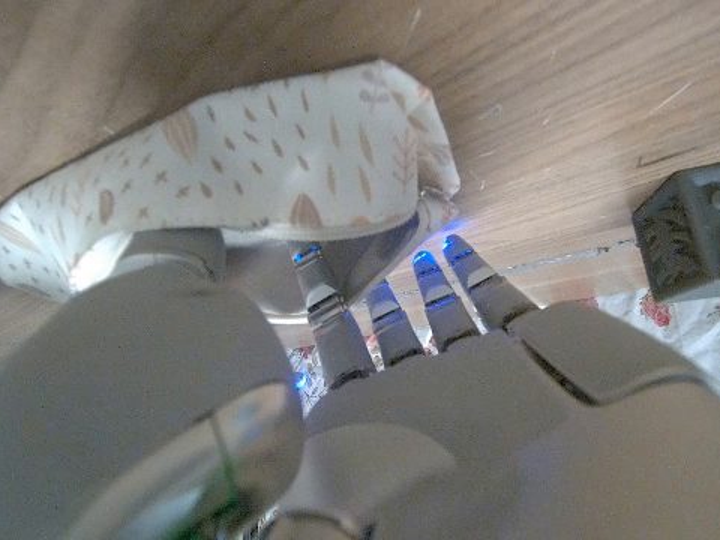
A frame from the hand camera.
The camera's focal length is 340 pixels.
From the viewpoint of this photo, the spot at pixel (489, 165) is 13.9 centimetres away.
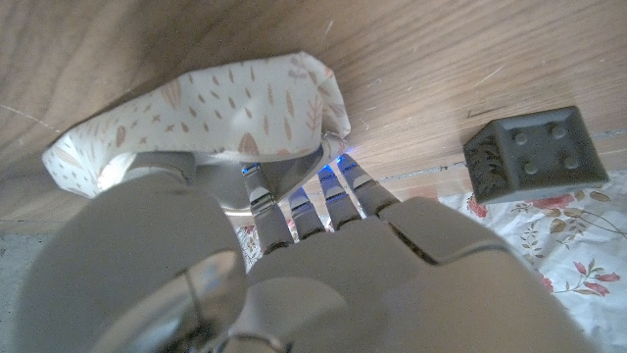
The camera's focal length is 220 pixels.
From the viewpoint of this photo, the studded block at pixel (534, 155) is 15.7 centimetres away.
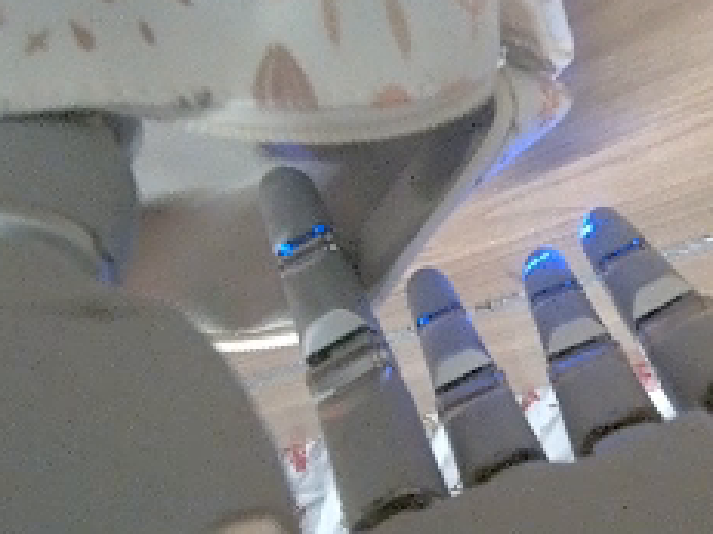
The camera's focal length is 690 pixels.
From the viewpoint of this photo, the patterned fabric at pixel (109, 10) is 9.8 centimetres away.
